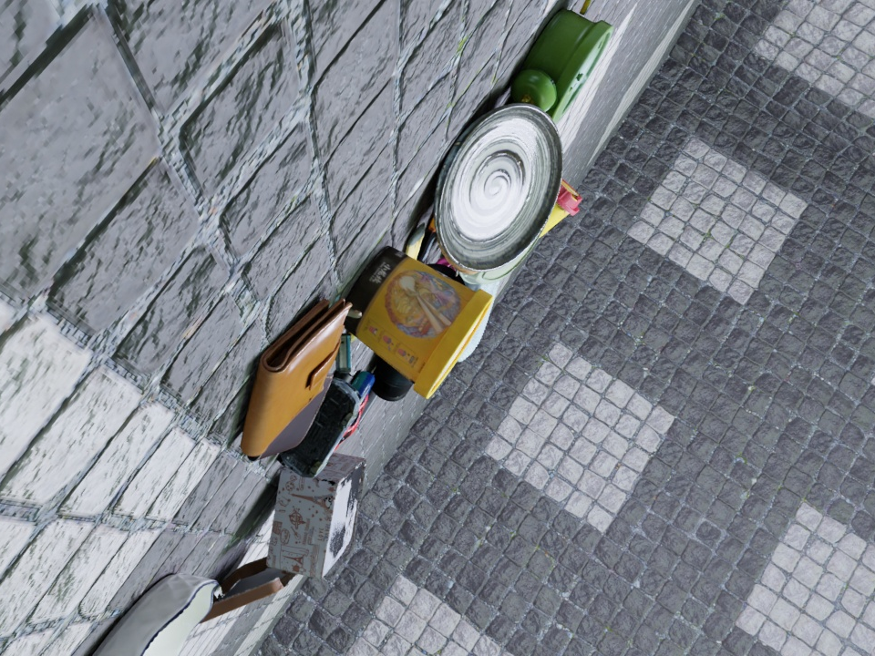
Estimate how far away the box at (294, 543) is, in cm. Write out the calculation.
Edges: (201, 621), (363, 459)
Actual size across the view ≈ 30.4 cm
Apparent size = √((363 - 201)² + (621 - 459)²) = 229 px
Focal length ≈ 840 px
Depth = focal length × actual size / apparent size = 840 × 30.4 / 229 = 111.5 cm
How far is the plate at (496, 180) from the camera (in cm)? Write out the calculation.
Edges: (530, 105), (463, 272)
Actual size across the view ≈ 18.6 cm
Apparent size = √((530 - 463)² + (272 - 105)²) = 180 px
Depth = focal length × actual size / apparent size = 840 × 18.6 / 180 = 86.8 cm
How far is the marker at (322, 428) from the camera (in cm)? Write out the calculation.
Edges: (352, 388), (293, 472)
Actual size across the view ≈ 11.9 cm
Apparent size = √((352 - 293)² + (472 - 388)²) = 103 px
Depth = focal length × actual size / apparent size = 840 × 11.9 / 103 = 97.0 cm
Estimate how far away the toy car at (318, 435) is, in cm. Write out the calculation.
Edges: (353, 388), (293, 472)
Actual size across the view ≈ 11.4 cm
Apparent size = √((353 - 293)² + (472 - 388)²) = 103 px
Depth = focal length × actual size / apparent size = 840 × 11.4 / 103 = 93.0 cm
